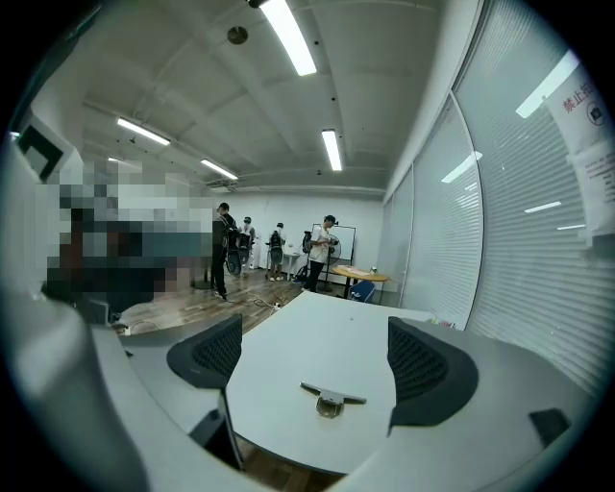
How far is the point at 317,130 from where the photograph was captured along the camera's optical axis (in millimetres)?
2797

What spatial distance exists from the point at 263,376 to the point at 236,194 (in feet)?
21.258

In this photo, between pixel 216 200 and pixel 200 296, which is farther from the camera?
pixel 216 200

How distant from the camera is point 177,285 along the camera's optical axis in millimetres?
2338

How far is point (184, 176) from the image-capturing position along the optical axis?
4442mm

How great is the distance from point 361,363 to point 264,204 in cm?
532.1

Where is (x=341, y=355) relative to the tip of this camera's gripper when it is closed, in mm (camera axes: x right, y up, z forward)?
(125, -344, 352)

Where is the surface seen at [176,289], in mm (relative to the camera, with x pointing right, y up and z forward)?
(-2577, -815, 2168)

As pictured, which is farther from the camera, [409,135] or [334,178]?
[334,178]

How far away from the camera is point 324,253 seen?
3040mm

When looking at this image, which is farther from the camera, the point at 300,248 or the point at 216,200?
the point at 216,200

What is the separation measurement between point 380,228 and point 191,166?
699.2 cm

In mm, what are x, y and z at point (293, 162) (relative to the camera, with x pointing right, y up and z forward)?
(-523, 2761, 4325)

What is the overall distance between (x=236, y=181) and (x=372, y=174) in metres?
4.832

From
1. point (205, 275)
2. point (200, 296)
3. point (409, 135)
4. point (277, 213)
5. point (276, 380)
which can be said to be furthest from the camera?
point (277, 213)

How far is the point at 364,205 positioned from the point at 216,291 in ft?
13.812

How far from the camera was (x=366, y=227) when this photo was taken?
385.6 centimetres

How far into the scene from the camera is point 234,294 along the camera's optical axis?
2.637 m

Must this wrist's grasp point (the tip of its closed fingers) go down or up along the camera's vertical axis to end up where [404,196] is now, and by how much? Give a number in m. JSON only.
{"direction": "up", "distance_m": 0.850}

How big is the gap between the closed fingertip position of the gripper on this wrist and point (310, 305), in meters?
0.864

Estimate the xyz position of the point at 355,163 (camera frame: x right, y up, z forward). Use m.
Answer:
(1.304, 2.408, 3.738)

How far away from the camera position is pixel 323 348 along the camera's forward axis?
0.495 m

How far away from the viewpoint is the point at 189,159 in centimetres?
379.5

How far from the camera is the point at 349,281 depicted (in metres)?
2.705

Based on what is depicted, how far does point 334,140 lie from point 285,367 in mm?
2761

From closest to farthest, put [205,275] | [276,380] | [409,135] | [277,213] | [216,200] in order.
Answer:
[276,380] < [409,135] < [205,275] < [277,213] < [216,200]

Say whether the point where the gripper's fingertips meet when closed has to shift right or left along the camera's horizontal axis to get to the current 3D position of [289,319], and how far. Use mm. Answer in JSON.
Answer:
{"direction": "left", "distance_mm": 93}
